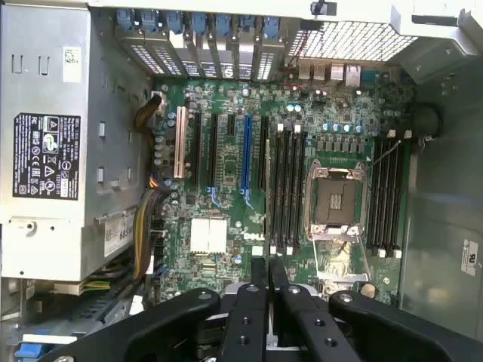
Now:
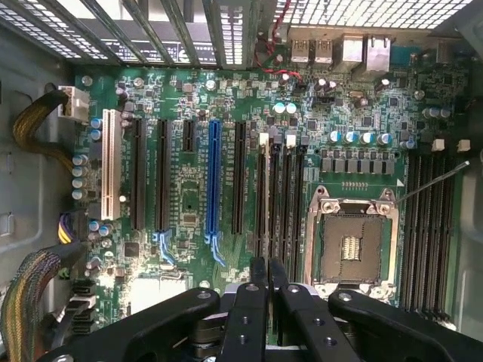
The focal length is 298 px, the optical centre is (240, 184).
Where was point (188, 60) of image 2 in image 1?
[231, 75]
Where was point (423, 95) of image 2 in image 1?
[384, 101]
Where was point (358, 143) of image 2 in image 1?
[340, 132]
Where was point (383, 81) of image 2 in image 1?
[357, 92]
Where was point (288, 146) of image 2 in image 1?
[295, 133]
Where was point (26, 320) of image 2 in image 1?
[146, 226]
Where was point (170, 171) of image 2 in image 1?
[217, 148]
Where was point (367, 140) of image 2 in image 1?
[347, 130]
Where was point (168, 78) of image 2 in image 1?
[218, 87]
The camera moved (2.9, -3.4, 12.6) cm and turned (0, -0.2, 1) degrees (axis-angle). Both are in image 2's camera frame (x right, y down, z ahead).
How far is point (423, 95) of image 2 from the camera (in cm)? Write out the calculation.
In image 1: (384, 101)
Lens distortion: small
Corrected for the turn = (384, 101) rotated by (0, 0.2, -1) degrees = (384, 98)
Disparity in x = 384 − 423 = -39 px
Pixels from centre = 384 − 240 = 144 px
Depth = (focal length × move right − pixels from centre × move ahead) ÷ disparity = (298 × 2.9 − 144 × 12.6) ÷ (-39) = (864.2 − 1814.4) ÷ (-39) = -950.2 ÷ (-39) = 24.4 cm
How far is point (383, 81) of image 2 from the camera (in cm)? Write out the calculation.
In image 1: (357, 92)
Lens distortion: small
Corrected for the turn = (357, 92) rotated by (0, 0.2, -1) degrees = (357, 90)
Disparity in x = 357 − 383 = -26 px
Pixels from centre = 357 − 240 = 117 px
Depth = (focal length × move right − pixels from centre × move ahead) ÷ disparity = (298 × 2.9 − 117 × 12.6) ÷ (-26) = (864.2 − 1474.2) ÷ (-26) = -610 ÷ (-26) = 23.5 cm
